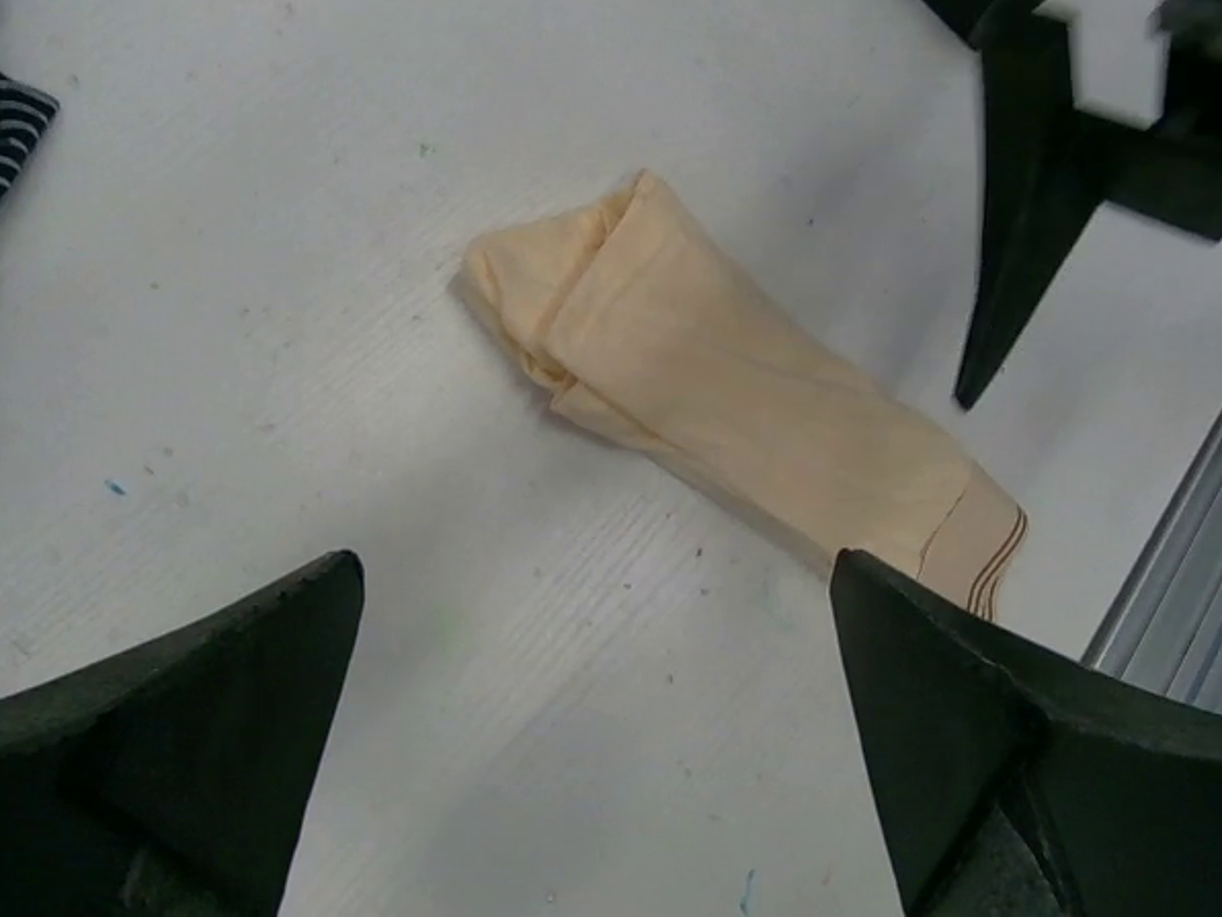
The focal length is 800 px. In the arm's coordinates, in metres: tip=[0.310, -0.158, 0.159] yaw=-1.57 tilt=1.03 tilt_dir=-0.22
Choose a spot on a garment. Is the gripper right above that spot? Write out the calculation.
Garment: pixel (11, 111)
Where the gripper would land: (474, 558)
Gap right in the image ~ -0.149 m
Gap up in the image ~ 0.137 m
Image right, in the arm's axes = (cos(yaw), sin(yaw)) = (cos(-1.57), sin(-1.57)) = (0.001, -1.000)
Image up, in the arm's axes = (-sin(yaw), cos(yaw)) = (1.000, 0.001)
Move = gap right * image right + gap up * image up = -0.149 * (0.001, -1.000) + 0.137 * (1.000, 0.001) = (0.137, 0.149) m
New position = tip + move = (0.310, -0.158) + (0.137, 0.149) = (0.447, -0.009) m
Distance to move = sqrt(0.137**2 + 0.149**2) = 0.202 m
Lined up (within 0.02 m)? 0.202 >= 0.02, so no
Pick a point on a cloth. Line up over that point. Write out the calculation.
Cloth: pixel (659, 347)
Where the gripper would land: (474, 558)
Gap right in the image ~ 0.066 m
Gap up in the image ~ 0.080 m
Image right, in the arm's axes = (cos(yaw), sin(yaw)) = (cos(-1.57), sin(-1.57)) = (0.001, -1.000)
Image up, in the arm's axes = (-sin(yaw), cos(yaw)) = (1.000, 0.001)
Move = gap right * image right + gap up * image up = 0.066 * (0.001, -1.000) + 0.080 * (1.000, 0.001) = (0.080, -0.066) m
New position = tip + move = (0.310, -0.158) + (0.080, -0.066) = (0.390, -0.224) m
Distance to move = sqrt(0.080**2 + (-0.066)**2) = 0.104 m
Lined up to begin with (within 0.02 m)? 0.104 >= 0.02, so no
